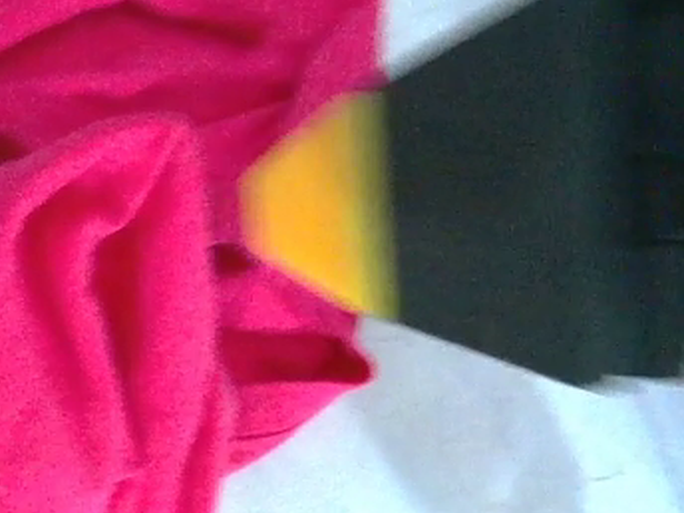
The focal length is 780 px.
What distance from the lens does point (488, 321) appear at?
117 millimetres

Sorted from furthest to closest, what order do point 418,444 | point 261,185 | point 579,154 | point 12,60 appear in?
point 418,444 > point 12,60 > point 261,185 > point 579,154

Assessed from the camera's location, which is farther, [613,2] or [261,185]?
[261,185]

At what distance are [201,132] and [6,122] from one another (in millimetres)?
77

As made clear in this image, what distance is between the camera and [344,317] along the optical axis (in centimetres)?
31.5

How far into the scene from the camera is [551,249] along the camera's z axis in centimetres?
11.3

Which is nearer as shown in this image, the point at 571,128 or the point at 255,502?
the point at 571,128

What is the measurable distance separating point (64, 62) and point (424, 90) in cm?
20.3

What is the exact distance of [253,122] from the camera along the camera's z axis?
0.320 meters

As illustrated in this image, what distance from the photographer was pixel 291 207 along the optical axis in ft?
0.440

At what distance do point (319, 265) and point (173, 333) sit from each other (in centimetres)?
7.4

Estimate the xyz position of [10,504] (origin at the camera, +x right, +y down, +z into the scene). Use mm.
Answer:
(-71, 53, 157)

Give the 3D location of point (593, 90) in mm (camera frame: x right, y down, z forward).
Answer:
(32, -21, 109)

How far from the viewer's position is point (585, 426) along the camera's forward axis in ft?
1.448

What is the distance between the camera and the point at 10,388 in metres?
0.159

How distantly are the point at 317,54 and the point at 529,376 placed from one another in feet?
0.654

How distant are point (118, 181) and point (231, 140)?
140 millimetres

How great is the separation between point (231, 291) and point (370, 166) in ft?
0.562

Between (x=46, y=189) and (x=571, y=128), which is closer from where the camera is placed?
(x=571, y=128)

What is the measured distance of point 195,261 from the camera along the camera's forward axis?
0.628ft

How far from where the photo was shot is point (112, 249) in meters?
0.185

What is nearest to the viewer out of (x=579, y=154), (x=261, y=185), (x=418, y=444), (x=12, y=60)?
(x=579, y=154)

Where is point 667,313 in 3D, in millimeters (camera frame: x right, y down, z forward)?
(45, 8, 115)
